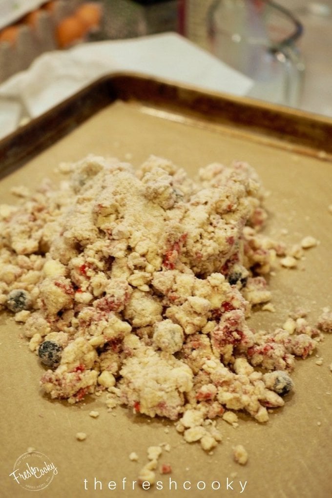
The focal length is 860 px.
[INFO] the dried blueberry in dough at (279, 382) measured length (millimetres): 15
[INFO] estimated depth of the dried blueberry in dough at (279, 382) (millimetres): 410
